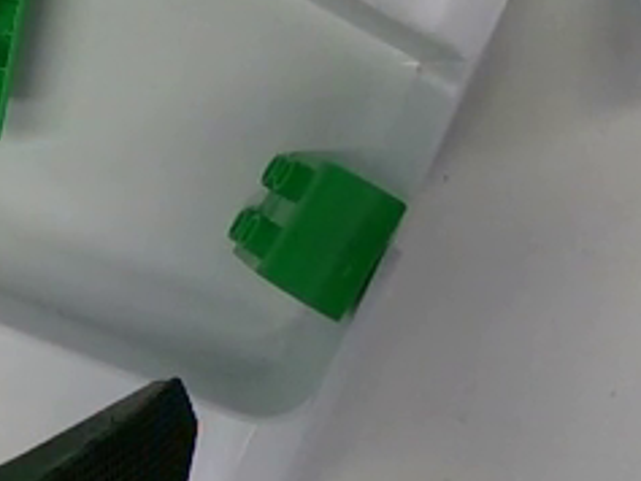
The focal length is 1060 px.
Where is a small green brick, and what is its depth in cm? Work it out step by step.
Position in the image: (317, 228)
Endpoints: (278, 289), (350, 172)
Apparent size = √((350 - 278)² + (289 - 172)²) = 137 px
Actual size ≈ 3.2 cm
Depth = focal length × actual size / apparent size = 1060 × 3.2 / 137 = 24.8 cm
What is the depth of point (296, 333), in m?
0.285
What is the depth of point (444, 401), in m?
0.315
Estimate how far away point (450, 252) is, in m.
0.308
